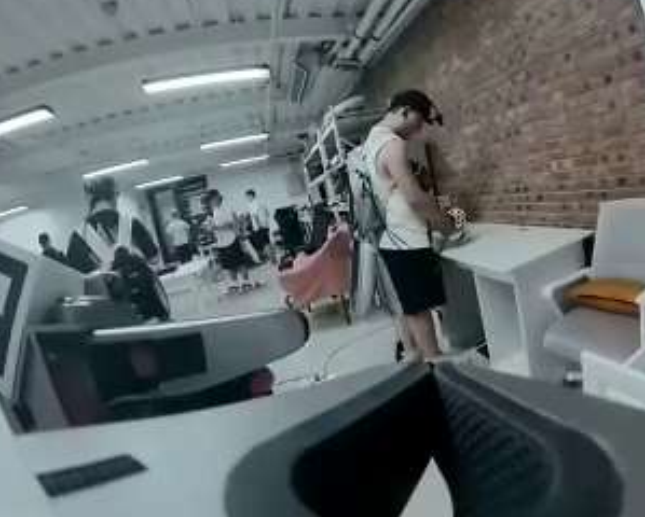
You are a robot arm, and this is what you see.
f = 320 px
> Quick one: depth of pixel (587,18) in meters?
Roughly 0.88m
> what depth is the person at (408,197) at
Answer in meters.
Roughly 1.48m
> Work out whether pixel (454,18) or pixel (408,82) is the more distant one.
Pixel (408,82)
